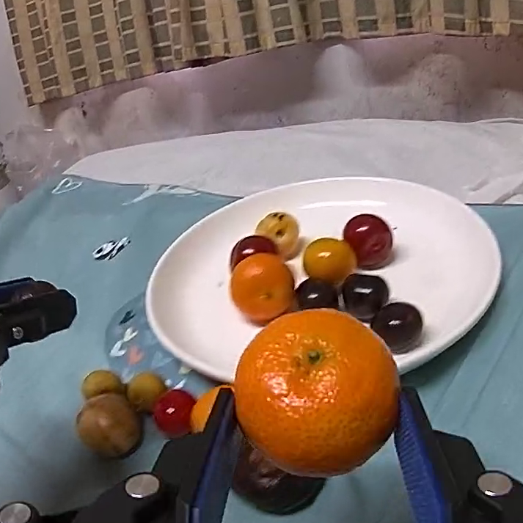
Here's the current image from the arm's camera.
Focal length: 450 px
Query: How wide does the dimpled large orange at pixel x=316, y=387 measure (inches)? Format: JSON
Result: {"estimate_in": 1.7}
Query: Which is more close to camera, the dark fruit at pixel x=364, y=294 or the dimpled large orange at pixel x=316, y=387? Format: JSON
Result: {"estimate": "dimpled large orange"}
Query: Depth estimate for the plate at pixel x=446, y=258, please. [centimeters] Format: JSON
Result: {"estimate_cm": 33.5}
